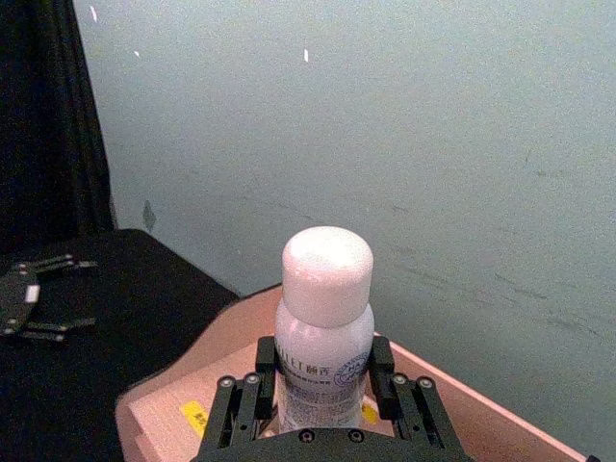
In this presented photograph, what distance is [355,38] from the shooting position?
0.354 m

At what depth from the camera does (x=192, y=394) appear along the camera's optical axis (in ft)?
1.058

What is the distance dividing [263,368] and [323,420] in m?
0.034

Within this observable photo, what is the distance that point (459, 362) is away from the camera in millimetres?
368

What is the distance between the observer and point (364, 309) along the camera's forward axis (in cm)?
14.0

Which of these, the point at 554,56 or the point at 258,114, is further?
the point at 258,114

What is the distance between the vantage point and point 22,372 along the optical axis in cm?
45.3

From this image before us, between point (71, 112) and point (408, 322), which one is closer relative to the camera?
point (408, 322)

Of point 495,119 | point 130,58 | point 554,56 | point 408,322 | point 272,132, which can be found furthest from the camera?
point 130,58

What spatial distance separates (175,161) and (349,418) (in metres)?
0.616

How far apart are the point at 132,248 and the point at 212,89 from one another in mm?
409

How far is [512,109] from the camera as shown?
0.911 ft

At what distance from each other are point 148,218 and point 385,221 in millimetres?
628

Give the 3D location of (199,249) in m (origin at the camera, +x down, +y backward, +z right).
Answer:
(0.035, -0.704, -0.197)

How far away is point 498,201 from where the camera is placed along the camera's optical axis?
303 mm

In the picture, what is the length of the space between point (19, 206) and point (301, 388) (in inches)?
37.66

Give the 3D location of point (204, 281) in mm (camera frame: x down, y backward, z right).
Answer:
(89, -668, -179)

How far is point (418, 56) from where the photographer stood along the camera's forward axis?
0.316 metres

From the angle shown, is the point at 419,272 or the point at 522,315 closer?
the point at 522,315

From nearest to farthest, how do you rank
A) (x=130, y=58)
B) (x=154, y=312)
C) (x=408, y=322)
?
(x=408, y=322), (x=154, y=312), (x=130, y=58)

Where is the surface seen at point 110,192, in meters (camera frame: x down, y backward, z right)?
(-0.101, -0.976, -0.506)

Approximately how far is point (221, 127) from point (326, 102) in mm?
208

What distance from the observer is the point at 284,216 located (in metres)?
0.502
